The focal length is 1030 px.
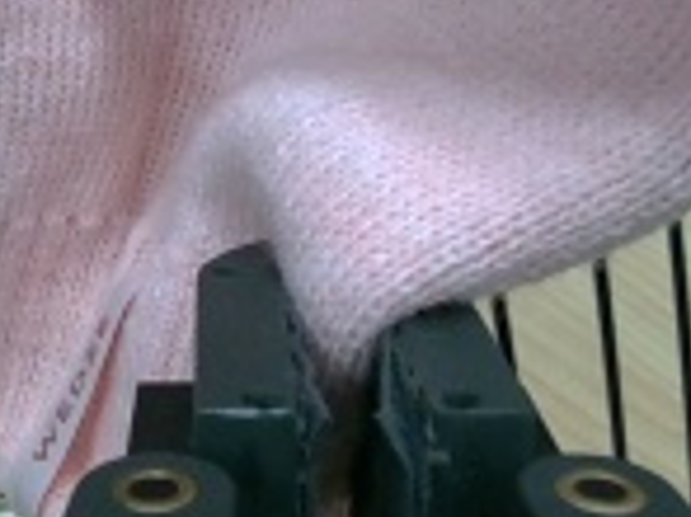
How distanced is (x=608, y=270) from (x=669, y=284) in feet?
0.082

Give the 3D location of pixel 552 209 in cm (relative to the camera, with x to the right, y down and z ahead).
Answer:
(1.8, -0.4, 9.3)

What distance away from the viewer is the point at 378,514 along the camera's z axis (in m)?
0.089

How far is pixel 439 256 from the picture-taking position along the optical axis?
92 millimetres

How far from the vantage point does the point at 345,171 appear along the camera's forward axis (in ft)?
0.319

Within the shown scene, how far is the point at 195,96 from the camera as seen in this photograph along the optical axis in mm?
135

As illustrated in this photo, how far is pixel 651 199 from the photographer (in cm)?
9.4

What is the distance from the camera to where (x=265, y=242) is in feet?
0.367

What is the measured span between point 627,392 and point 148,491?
0.355 metres

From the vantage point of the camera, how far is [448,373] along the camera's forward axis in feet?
0.275

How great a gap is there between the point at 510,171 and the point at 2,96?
7.2 centimetres

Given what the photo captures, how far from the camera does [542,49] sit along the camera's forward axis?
0.096m

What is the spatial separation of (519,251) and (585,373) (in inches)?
12.76

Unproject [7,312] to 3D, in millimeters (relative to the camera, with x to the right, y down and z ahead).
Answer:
(-52, 8, 152)

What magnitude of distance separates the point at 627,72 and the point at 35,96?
0.252ft

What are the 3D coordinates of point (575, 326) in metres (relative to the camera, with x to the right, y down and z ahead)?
(0.090, 0.027, 0.418)

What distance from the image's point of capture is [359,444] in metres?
0.096
